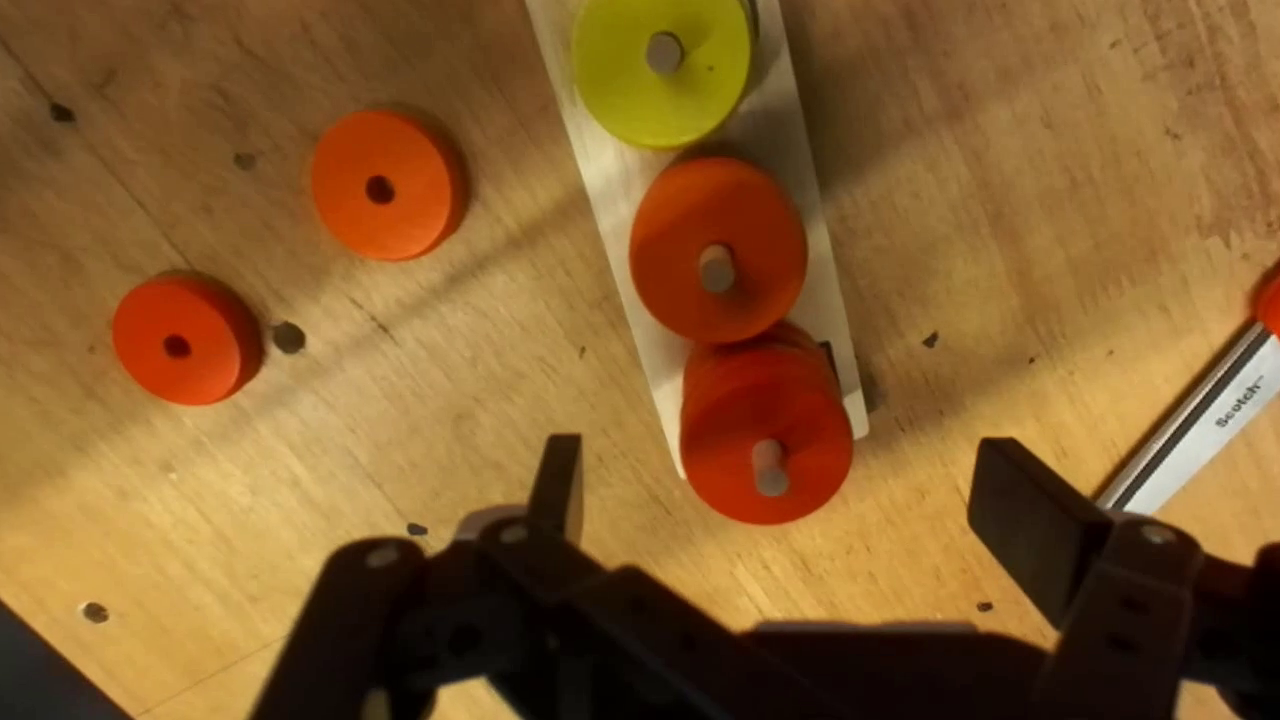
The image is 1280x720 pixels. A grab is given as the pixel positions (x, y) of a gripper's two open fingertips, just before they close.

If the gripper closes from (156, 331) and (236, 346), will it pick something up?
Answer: No

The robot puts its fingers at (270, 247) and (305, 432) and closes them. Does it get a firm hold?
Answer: No

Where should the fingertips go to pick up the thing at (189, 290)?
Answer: [[121, 244], [261, 420]]

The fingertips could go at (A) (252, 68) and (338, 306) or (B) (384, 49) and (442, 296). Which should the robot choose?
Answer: B

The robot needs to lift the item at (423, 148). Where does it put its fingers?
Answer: [[335, 67], [449, 288]]

